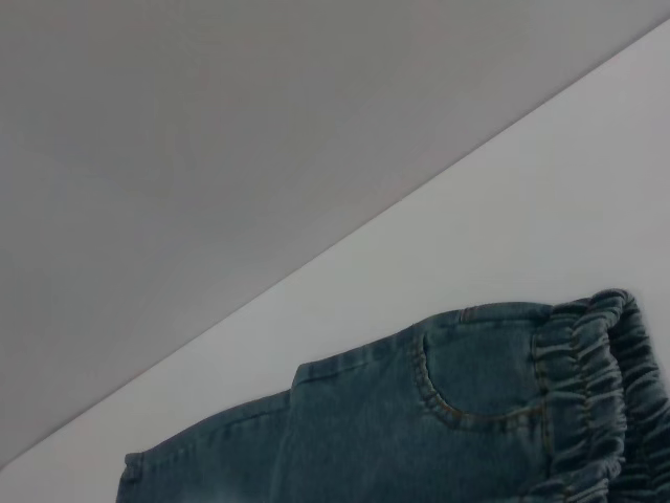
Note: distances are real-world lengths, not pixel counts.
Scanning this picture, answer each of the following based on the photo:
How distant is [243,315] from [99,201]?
184 millimetres

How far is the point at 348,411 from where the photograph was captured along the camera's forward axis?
0.42 meters

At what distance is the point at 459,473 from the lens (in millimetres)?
339

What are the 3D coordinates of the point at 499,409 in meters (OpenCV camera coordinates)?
(0.083, 0.082, 0.336)

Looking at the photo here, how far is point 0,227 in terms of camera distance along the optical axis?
500 mm

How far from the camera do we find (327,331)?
50.1 centimetres

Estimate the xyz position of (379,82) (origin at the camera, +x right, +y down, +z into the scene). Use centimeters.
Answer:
(2.5, -11.1, 41.4)

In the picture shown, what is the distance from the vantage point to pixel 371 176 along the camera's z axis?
1.598 feet

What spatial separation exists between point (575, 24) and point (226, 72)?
217 mm

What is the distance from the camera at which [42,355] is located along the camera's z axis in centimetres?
66.5

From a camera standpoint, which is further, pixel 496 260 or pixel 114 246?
pixel 114 246

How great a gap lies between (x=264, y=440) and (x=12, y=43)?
31.1 centimetres

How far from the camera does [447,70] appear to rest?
1.353 feet

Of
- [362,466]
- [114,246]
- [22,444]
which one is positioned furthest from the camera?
[22,444]

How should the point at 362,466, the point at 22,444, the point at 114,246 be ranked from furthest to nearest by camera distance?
1. the point at 22,444
2. the point at 114,246
3. the point at 362,466

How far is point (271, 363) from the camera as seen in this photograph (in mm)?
538

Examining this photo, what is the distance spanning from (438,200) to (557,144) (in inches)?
3.83

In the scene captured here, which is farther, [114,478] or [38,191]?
[114,478]

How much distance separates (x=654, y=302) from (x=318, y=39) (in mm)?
237

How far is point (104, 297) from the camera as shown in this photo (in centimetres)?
58.7

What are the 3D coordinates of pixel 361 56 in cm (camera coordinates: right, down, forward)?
(1.2, -12.3, 39.6)

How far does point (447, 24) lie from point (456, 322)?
7.07 inches

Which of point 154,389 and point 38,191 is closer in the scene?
point 38,191
